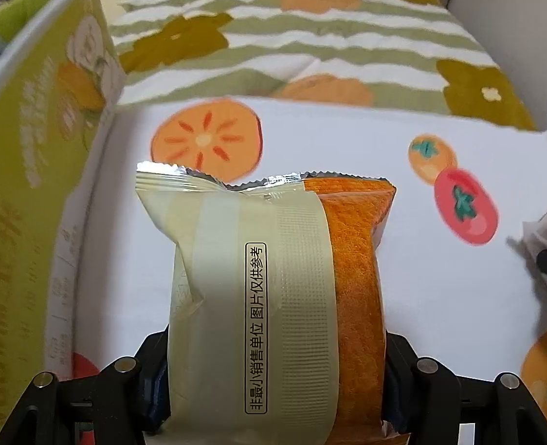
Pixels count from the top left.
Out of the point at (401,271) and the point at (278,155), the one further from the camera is the point at (278,155).
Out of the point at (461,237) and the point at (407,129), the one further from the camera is the point at (407,129).
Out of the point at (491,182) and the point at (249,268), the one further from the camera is the point at (491,182).
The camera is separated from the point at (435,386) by 2.4 in.
